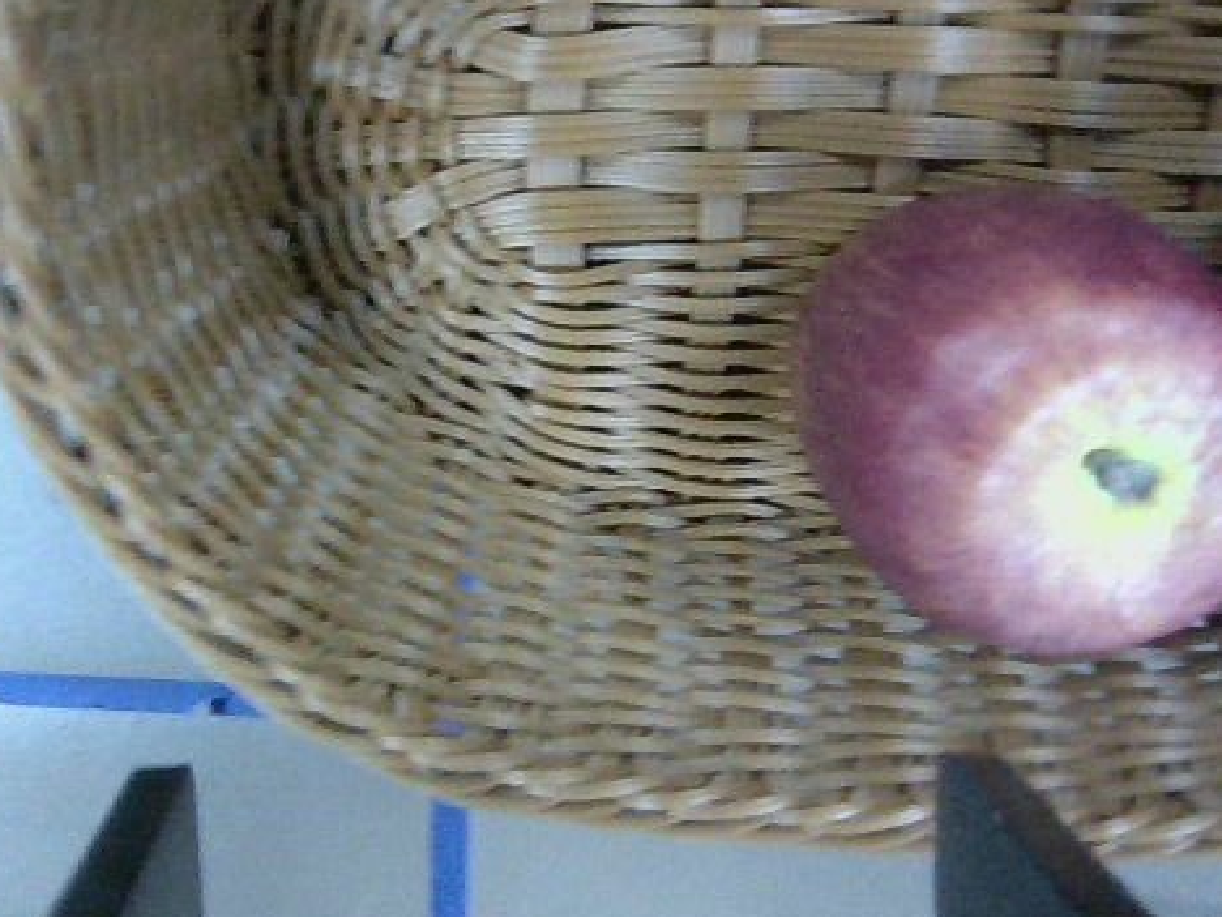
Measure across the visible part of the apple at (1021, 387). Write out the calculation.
Real span ≈ 8.2 cm
Edges: (901, 206), (1181, 626)
Span in pixels = sqrt((1181 - 901)^2 + (626 - 206)^2) = 505 px
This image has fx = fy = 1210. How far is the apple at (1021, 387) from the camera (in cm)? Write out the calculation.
Distance from the camera = focal length * real span / span in pixels = 1210 * 8.2 / 505 = 19.6 cm
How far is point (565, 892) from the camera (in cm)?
31.4
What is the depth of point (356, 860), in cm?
31.3
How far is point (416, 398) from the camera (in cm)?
26.4
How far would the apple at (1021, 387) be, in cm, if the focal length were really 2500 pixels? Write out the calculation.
Distance from the camera = focal length * real span / span in pixels = 2500 * 8.2 / 505 = 40.6 cm
